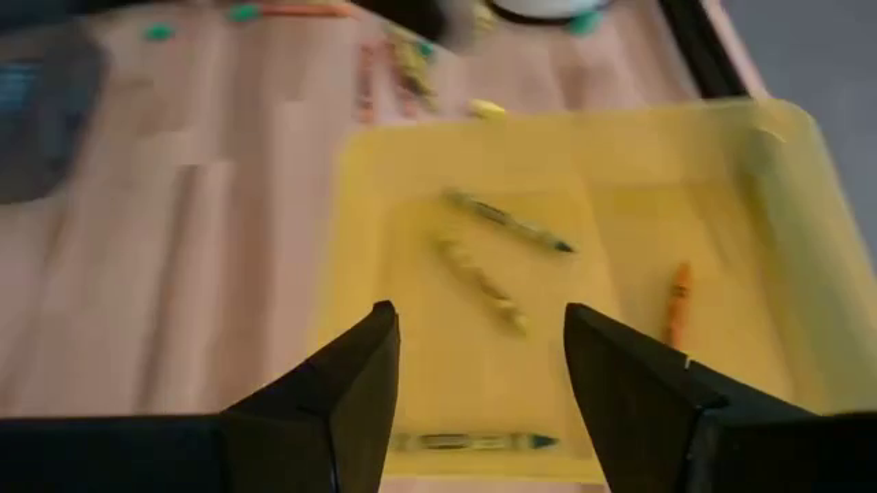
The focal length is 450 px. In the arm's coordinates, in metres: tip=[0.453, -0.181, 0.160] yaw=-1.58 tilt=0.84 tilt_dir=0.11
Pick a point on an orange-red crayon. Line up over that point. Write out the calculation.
Orange-red crayon: at (677, 307)
Where the gripper would land: (503, 408)
Error right in the image ≈ 0.105 m
Error up in the image ≈ 0.054 m
Image right, in the arm's axes = (cos(yaw), sin(yaw)) = (cos(-1.58), sin(-1.58)) = (-0.009, -1.000)
Image up, in the arm's axes = (-sin(yaw), cos(yaw)) = (1.000, -0.009)
Move = error right × image right + error up × image up = 0.105 × (-0.009, -1.000) + 0.054 × (1.000, -0.009) = (0.053, -0.105) m
Target = tip + move = (0.453, -0.181) + (0.053, -0.105) = (0.506, -0.286) m
Distance to move = √(0.053² + (-0.105)²) = 0.118 m
Already lined up (within 0.02 m)? 0.118 ≥ 0.02, so no
